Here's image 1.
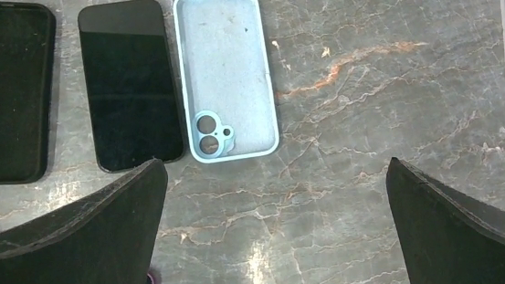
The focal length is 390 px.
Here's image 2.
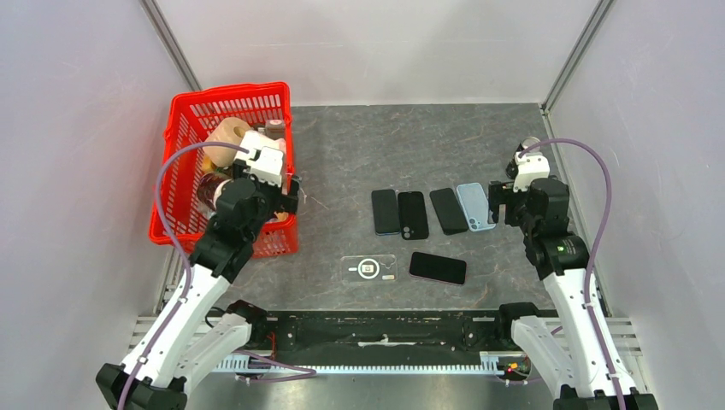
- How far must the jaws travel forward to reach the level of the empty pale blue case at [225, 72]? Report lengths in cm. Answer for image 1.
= 17.5
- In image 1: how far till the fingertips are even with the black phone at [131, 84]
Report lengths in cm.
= 15.6
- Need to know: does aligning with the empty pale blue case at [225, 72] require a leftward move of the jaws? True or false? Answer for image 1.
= True.
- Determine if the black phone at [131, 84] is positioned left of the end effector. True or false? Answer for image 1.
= True.
